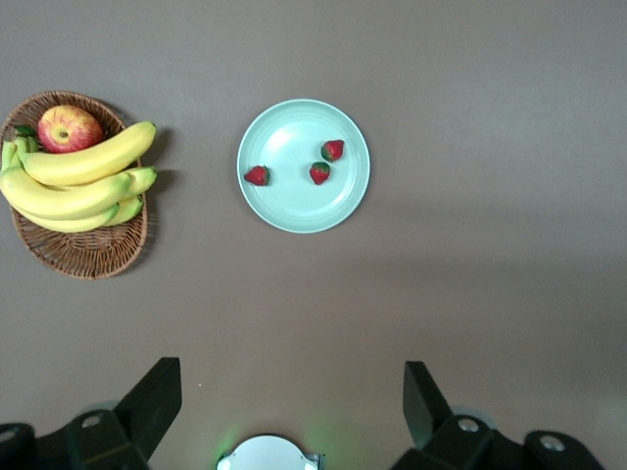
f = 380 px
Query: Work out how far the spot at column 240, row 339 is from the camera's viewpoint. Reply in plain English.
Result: The spot at column 240, row 339 sits about 65.9cm away.
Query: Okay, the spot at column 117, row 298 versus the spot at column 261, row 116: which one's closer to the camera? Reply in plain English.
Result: Pretty sure it's the spot at column 261, row 116.
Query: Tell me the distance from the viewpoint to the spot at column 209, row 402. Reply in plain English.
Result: That's 68.6cm.
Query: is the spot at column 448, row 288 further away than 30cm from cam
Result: Yes.
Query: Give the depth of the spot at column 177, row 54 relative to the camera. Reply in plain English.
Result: Its depth is about 55.0cm.
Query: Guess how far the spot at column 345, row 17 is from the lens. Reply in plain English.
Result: 54.4cm.
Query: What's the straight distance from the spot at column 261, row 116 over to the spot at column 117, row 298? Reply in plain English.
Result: It's about 38.9cm.
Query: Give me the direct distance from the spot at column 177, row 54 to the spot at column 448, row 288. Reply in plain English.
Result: Somewhere around 56.2cm.
